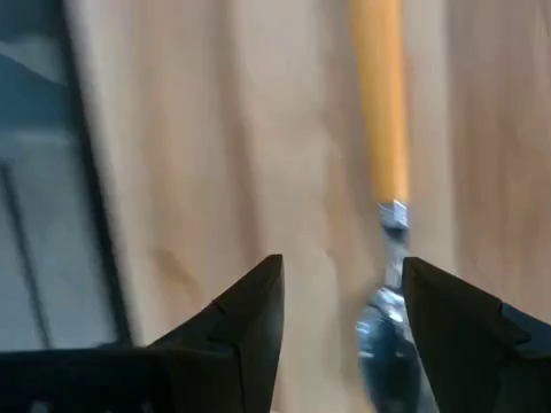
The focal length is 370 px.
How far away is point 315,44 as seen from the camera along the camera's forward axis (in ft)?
0.510

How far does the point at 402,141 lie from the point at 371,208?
3.2cm

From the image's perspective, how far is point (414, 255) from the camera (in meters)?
0.153

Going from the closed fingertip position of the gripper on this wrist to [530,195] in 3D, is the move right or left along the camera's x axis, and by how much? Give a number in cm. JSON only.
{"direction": "right", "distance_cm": 7.3}

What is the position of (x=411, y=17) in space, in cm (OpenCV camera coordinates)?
(5.2, -7.3, 13.7)

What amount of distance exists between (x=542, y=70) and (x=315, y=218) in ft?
0.346

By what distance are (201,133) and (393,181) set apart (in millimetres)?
97

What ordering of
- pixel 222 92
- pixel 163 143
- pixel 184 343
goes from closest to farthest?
pixel 184 343 → pixel 222 92 → pixel 163 143

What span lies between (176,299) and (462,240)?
0.509ft

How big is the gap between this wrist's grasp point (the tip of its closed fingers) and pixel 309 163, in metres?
0.071

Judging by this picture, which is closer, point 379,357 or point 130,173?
point 379,357

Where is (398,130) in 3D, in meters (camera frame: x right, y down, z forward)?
(0.049, -0.030, 0.142)

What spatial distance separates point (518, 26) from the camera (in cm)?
12.2

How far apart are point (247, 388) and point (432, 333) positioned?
4.4cm

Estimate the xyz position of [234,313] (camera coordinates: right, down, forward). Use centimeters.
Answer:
(-0.7, 2.0, 7.0)

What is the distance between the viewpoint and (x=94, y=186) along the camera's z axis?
0.226m

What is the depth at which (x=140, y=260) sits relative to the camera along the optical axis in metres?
0.223

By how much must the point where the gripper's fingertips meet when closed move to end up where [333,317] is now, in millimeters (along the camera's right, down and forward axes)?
(5, 34, 68)

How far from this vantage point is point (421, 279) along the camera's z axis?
8.6 cm

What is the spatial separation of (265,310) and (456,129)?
0.354 ft

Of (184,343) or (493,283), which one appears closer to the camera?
(184,343)

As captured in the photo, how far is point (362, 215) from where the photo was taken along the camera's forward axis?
16.0 centimetres

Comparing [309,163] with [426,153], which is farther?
[309,163]

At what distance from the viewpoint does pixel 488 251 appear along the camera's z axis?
0.458 ft

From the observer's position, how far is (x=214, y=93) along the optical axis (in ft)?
0.594

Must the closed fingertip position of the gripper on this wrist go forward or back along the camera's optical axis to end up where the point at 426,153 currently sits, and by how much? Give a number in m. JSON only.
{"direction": "forward", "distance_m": 0.036}

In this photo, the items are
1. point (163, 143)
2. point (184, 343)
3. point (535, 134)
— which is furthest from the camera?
point (163, 143)
